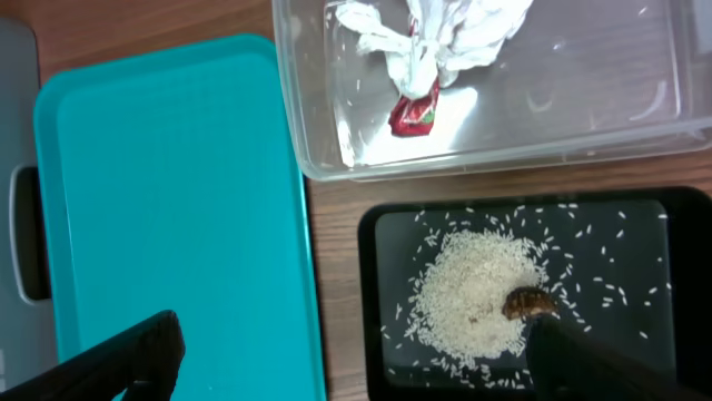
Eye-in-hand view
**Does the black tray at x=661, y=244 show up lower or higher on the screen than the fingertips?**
higher

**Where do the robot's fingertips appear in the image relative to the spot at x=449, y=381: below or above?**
above

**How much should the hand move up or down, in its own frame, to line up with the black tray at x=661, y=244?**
down: 88 mm

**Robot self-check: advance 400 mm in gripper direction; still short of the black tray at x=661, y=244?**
no

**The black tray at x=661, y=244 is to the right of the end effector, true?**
yes

